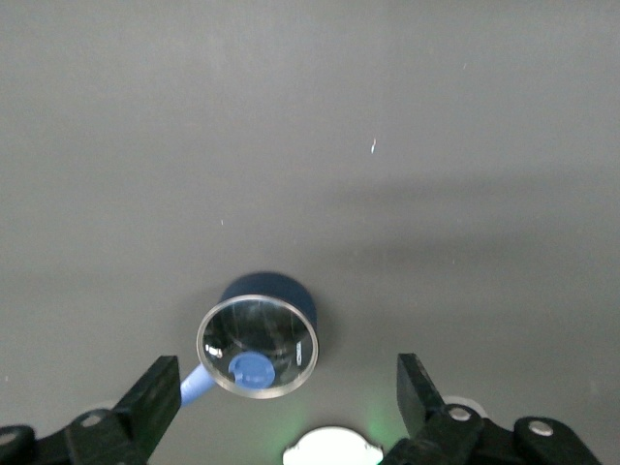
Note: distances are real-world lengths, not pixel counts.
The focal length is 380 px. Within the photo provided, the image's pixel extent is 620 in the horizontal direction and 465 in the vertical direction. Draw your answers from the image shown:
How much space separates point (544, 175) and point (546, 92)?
0.110 metres

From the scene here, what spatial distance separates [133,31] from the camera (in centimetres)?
46.1

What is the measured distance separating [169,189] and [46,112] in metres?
0.185

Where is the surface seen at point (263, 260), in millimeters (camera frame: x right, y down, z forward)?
(-76, 36, 572)

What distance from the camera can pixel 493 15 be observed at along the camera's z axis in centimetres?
44.6

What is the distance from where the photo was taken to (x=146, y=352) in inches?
25.34

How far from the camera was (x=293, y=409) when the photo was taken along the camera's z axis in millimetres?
682

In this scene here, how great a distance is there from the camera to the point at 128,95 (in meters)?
0.489

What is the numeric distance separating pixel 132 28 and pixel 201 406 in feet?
2.008

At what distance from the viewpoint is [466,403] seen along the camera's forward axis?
66.4 cm

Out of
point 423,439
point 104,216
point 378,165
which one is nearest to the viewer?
point 423,439

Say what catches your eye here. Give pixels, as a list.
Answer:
- blue saucepan (258, 345)

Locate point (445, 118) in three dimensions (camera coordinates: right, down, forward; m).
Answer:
(0.173, -0.155, 0.491)

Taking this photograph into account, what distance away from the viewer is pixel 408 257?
565 millimetres

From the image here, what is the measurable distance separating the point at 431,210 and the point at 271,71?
0.288 meters

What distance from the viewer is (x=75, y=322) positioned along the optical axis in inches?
24.59

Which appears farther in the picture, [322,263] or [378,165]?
[322,263]

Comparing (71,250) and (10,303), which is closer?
(71,250)
